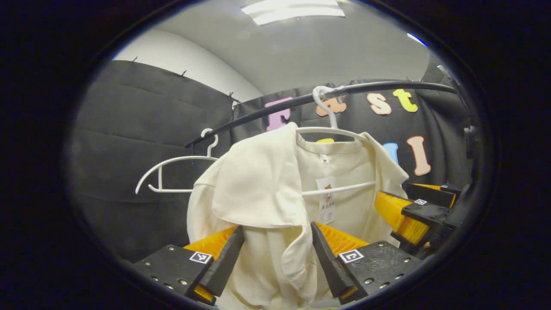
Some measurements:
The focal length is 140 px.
Q1. Length of the straight line joining pixel 317,166 and pixel 345,133 (centimeters)? Round it. Just the number.
A1. 8

Q2. Length of the straight line joining pixel 380,112 and pixel 337,188 (centimeters)? Round it. Just the number.
A2. 93

Q3. Length of the straight line joining pixel 174,134 and pixel 204,143 (centimeters)? Round it. Just the number.
A3. 26

Q4. Is pixel 317,166 more distant from the camera than 11 cm?
A4. Yep

Q5. Distance to pixel 380,112 exceeds distance to pixel 345,133 by how much (centimeters)? Round it. Just the number.
A5. 51

Q6. Compute the depth of pixel 204,143 in camera coordinates. [centimeters] Round it. Just the number.
A6. 96

Q7. Looking at this photo, is pixel 174,134 or pixel 328,180 farther from where the picture was taken?
A7. pixel 174,134

Q8. does the camera sit more than 43 cm from pixel 337,188
A8. Nope

